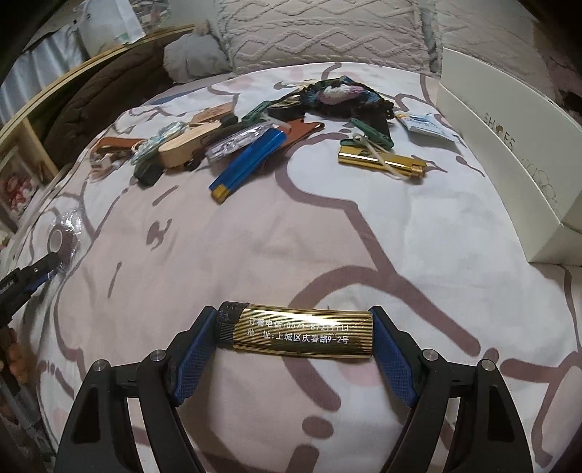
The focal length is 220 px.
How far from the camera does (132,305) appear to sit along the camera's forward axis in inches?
5.10

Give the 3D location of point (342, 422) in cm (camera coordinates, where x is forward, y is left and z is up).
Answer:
(7.8, -2.2, -7.8)

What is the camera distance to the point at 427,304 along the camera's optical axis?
10.6cm

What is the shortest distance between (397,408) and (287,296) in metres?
0.084

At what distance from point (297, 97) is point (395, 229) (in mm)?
229

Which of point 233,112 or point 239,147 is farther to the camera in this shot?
point 233,112

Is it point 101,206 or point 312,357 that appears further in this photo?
point 101,206

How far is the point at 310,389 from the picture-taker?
9.0cm

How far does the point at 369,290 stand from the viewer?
0.385ft

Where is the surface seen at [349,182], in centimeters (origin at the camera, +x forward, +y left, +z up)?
(16.7, -4.5, 5.4)

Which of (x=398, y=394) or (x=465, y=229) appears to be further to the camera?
(x=465, y=229)

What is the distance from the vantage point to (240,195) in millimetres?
179

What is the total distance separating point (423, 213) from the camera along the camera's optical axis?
0.142m

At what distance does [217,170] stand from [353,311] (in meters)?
0.189

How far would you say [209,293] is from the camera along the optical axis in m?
0.128

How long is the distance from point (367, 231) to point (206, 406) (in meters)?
0.139

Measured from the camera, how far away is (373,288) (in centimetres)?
11.8

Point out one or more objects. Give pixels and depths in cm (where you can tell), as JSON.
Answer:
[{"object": "white shoe box", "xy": [509, 152]}, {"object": "gold lighter", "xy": [302, 336], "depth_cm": 9.7}, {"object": "blue lighter", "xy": [247, 163], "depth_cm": 18.1}]
